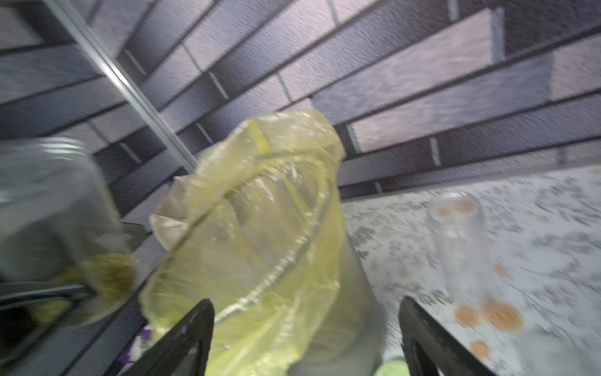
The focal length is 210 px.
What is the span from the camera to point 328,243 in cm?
18.5

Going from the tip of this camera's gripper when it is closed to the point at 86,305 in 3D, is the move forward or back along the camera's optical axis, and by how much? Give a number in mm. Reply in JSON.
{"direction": "forward", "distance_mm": 56}

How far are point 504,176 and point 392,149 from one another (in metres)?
0.230

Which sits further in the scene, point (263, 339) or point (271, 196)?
point (271, 196)

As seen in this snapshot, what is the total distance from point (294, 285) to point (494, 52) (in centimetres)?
50.0

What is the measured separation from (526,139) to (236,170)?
56.9 centimetres

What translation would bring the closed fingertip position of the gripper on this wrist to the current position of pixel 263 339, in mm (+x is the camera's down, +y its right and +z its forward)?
(57, -31, 66)

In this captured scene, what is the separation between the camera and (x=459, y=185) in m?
0.480

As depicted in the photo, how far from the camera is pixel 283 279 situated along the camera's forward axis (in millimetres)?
160

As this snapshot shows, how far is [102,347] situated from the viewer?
0.565 metres

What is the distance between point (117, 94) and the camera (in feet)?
2.216

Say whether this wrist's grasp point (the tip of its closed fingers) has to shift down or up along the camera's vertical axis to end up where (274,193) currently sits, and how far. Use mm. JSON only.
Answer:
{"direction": "up", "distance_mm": 45}

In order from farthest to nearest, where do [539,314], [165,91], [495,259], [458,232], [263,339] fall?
1. [165,91]
2. [495,259]
3. [539,314]
4. [458,232]
5. [263,339]

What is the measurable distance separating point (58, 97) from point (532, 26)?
3.449ft

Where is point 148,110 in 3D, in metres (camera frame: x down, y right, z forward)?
(-0.255, -0.534, 0.721)

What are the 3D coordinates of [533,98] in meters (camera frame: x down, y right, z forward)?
(-0.158, 0.425, 0.388)

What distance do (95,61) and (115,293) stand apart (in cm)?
81.1

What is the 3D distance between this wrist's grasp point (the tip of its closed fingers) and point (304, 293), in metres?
0.078

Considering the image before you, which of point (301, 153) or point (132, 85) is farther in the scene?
point (132, 85)

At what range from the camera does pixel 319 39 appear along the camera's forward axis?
0.454 metres

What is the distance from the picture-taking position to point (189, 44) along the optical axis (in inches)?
21.77

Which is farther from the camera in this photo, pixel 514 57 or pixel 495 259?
pixel 514 57

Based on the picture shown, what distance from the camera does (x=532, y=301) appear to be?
0.282 metres

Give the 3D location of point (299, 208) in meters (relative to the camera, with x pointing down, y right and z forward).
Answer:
(0.029, -0.006, 0.347)

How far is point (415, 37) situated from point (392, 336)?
0.494 m

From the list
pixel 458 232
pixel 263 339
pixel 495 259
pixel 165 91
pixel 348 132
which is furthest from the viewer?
pixel 165 91

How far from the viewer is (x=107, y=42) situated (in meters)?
0.631
